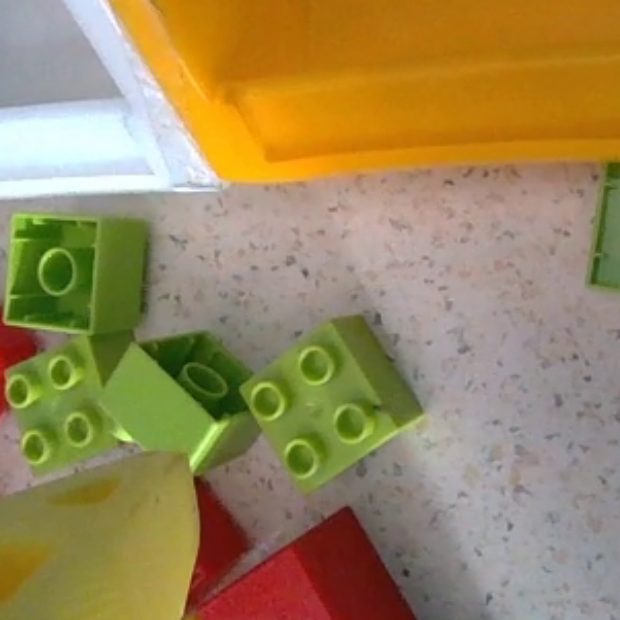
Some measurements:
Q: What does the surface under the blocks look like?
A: Pale and speckled
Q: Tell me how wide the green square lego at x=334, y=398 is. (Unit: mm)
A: about 36 millimeters
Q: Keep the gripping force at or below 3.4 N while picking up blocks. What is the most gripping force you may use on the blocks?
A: 3.4 N
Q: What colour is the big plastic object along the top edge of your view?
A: Yellow-orange
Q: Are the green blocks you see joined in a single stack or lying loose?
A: Lying loose
